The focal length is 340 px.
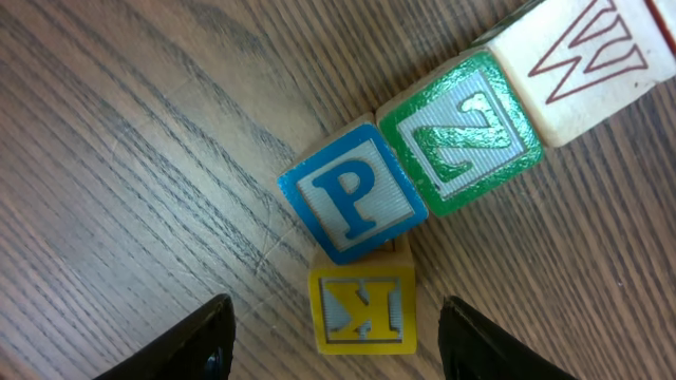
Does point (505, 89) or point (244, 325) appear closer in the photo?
point (505, 89)

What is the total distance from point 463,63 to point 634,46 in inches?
1.38

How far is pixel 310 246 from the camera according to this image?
5.04 inches

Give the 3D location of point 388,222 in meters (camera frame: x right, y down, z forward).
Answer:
(0.014, 0.009, 0.090)

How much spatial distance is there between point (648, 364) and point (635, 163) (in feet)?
0.259

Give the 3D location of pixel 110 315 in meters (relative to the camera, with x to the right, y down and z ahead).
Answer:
(-0.097, 0.055, 0.147)

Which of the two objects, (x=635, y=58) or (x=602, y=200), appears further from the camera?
(x=602, y=200)

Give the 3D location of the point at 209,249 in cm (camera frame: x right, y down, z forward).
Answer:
(-4.9, 2.4, 13.2)

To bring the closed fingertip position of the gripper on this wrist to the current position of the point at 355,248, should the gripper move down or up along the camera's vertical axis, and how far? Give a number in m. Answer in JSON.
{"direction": "up", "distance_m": 0.019}

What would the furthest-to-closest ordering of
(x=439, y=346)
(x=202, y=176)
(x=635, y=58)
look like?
(x=202, y=176), (x=439, y=346), (x=635, y=58)

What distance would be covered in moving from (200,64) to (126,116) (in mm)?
34

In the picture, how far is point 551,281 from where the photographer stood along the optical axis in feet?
0.397

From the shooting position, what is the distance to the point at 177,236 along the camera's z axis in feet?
0.434

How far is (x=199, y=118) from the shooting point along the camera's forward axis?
0.386ft

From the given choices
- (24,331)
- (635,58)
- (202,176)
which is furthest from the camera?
(24,331)

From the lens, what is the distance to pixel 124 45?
113 millimetres

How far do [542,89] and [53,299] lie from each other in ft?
0.646

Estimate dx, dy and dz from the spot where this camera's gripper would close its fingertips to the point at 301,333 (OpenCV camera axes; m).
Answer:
(-0.013, 0.024, 0.044)

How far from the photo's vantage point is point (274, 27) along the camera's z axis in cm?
10.7

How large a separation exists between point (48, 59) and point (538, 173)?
6.69 inches

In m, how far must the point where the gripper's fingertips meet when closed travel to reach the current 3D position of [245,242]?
0.051

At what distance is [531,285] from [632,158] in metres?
0.052

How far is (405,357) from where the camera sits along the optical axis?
0.137m

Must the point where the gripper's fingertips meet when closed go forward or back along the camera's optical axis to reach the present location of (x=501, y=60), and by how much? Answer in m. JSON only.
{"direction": "back", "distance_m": 0.019}

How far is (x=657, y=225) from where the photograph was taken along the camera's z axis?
0.111 m

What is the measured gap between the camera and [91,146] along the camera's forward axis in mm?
125

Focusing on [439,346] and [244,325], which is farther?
[244,325]
